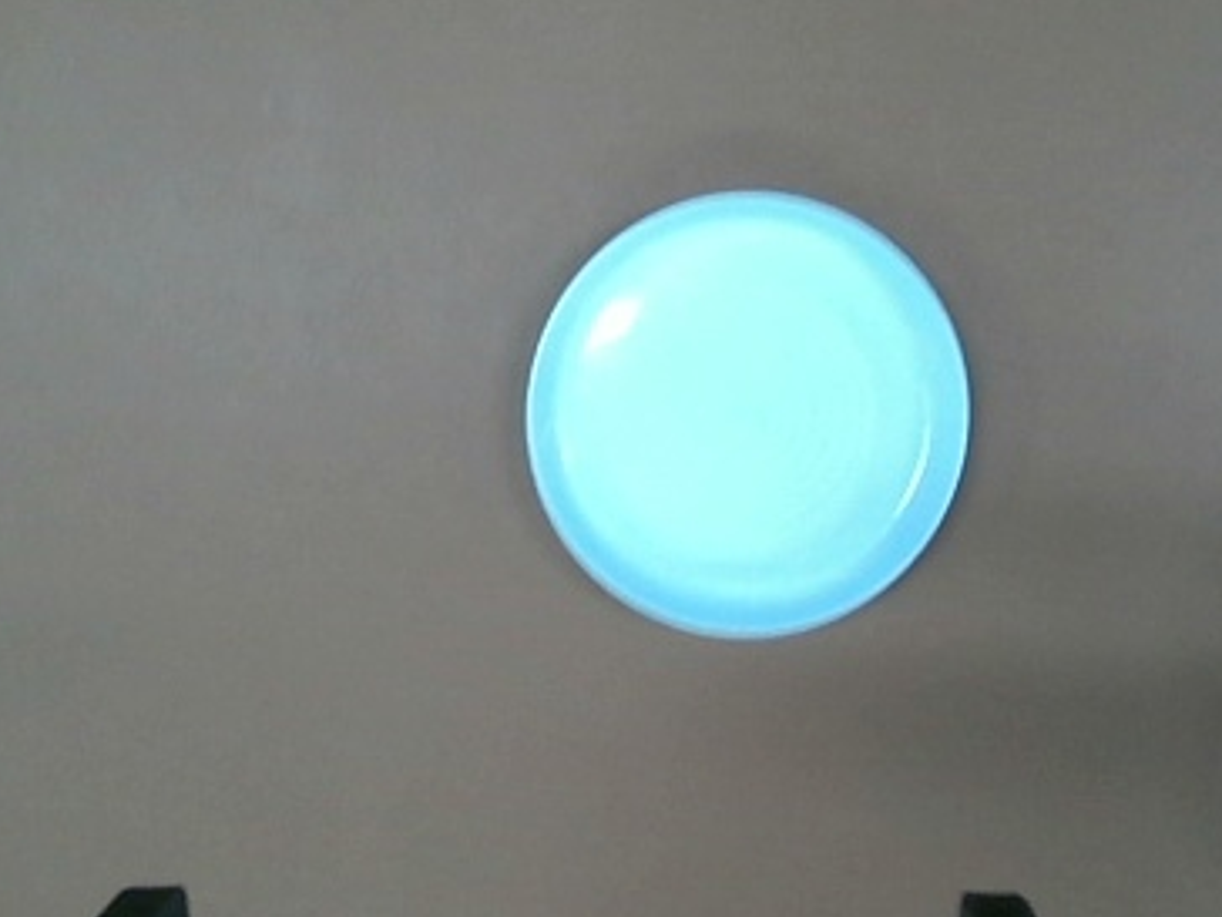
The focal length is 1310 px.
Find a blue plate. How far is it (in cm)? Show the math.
Position in the image: (746, 394)
Edge pixels: (748, 193), (748, 636)
Apparent size = 636 - 193 = 443 px
Actual size ≈ 18.8 cm
Distance from the camera = focal length × actual size / apparent size = 1310 × 18.8 / 443 = 55.6 cm
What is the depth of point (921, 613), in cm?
56.9
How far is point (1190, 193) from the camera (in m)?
0.550
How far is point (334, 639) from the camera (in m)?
0.582
